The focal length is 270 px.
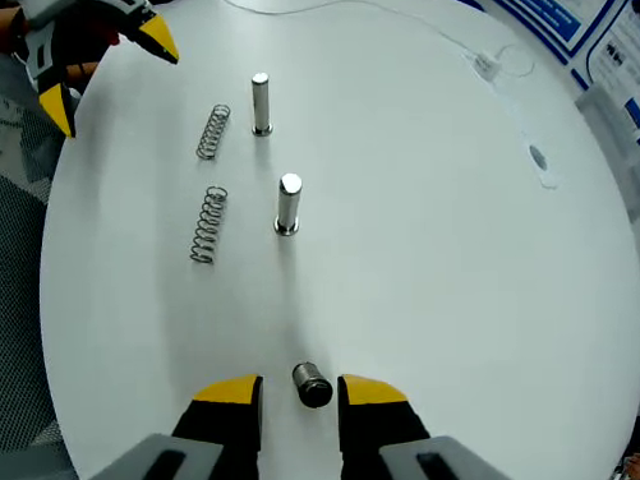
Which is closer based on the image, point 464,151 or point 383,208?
point 383,208

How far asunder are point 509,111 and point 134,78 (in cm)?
51.2

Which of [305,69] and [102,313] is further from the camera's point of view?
[305,69]

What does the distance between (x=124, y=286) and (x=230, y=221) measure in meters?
0.09

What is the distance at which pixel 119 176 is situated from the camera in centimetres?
17.9

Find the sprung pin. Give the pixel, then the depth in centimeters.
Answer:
[309,384], 11.0 centimeters

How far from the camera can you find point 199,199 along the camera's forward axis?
0.18 metres

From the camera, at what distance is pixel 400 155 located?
0.23 meters

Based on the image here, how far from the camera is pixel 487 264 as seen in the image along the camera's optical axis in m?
0.21

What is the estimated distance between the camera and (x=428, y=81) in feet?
0.92

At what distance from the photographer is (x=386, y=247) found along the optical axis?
0.637 ft

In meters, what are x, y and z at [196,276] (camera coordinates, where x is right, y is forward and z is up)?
(-0.082, 0.166, -0.024)

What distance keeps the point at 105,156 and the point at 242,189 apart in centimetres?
14.6

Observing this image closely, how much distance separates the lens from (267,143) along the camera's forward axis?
208 millimetres

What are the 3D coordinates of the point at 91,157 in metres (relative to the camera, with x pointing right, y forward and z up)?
(-0.216, 0.181, 0.083)

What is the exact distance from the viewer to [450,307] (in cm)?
18.7

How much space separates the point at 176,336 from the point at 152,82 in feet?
0.87

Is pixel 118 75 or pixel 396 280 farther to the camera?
pixel 118 75
